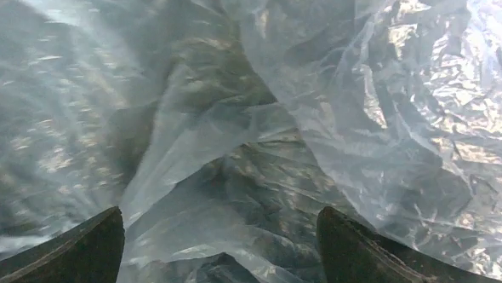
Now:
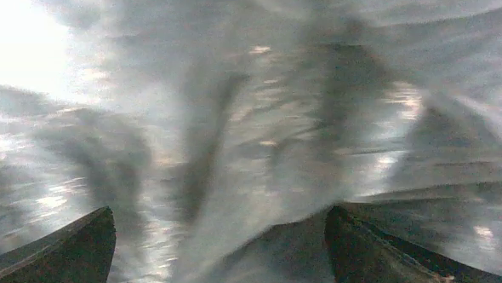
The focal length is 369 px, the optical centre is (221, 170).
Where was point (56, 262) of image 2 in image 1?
on the gripper
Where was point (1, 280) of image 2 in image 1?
on the gripper
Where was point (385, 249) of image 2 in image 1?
on the gripper
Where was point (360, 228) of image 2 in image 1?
on the gripper
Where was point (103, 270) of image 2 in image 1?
on the gripper
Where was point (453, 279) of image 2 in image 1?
on the gripper
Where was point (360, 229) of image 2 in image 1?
on the gripper
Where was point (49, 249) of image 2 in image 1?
on the gripper
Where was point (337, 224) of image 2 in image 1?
on the gripper
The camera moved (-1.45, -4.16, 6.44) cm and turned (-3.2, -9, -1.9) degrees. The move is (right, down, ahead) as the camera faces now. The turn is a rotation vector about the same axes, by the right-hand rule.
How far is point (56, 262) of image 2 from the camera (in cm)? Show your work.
Same point in image 1: it moves with the camera, so can't triangulate
Estimated depth ≈ 9.7 cm
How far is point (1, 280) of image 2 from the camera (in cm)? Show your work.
Same point in image 1: it moves with the camera, so can't triangulate
Estimated depth ≈ 7.7 cm
